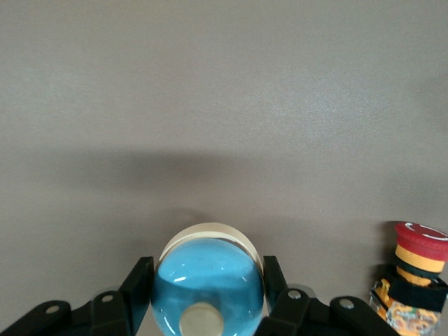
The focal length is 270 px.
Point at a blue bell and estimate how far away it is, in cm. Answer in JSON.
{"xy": [210, 284], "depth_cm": 12.0}
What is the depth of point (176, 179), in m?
0.211
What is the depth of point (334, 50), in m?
0.196
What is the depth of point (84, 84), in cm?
20.8
